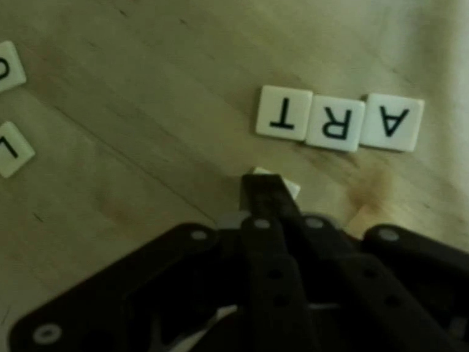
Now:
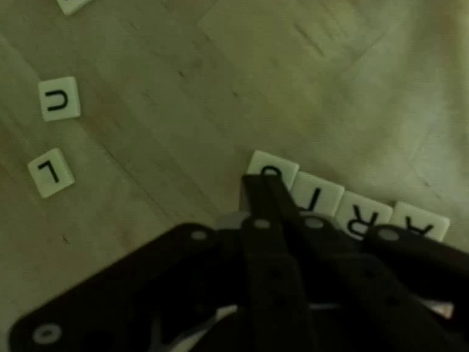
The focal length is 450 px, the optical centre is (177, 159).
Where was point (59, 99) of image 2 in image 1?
[0, 67]
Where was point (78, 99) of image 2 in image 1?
[20, 63]
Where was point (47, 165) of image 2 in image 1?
[2, 141]
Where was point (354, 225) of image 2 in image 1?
[329, 129]
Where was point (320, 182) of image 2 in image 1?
[286, 91]
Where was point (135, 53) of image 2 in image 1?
[70, 1]
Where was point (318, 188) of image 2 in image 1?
[286, 98]
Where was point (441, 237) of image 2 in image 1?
[419, 120]
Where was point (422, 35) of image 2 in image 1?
out of view
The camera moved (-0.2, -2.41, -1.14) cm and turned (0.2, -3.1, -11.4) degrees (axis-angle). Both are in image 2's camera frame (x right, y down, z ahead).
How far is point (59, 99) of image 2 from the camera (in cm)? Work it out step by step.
Same point in image 1: (0, 67)
Lens distortion: small
Without the rotation = (0, 67) rotated by (-0.2, 3.1, 11.4) degrees = (48, 40)
Shift in y = 40 - 99 = -59 px
Pixels from centre = 40 - 159 = -119 px
Depth = (focal length × move down - pixels from centre × move ahead) / shift = (450 × (-2.41) - (-119) × (-1.14)) / (-59) = (-1084.5 - 135.66) / (-59) = -1220.16 / (-59) = 20.7 cm
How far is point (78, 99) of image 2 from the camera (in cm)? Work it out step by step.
Same point in image 1: (20, 63)
Lens distortion: small
Without the rotation = (20, 63) rotated by (-0.2, 3.1, 11.4) degrees = (68, 40)
Shift in y = 40 - 99 = -59 px
Pixels from centre = 40 - 159 = -119 px
Depth = (focal length × move down - pixels from centre × move ahead) / shift = (450 × (-2.41) - (-119) × (-1.14)) / (-59) = (-1084.5 - 135.66) / (-59) = -1220.16 / (-59) = 20.7 cm
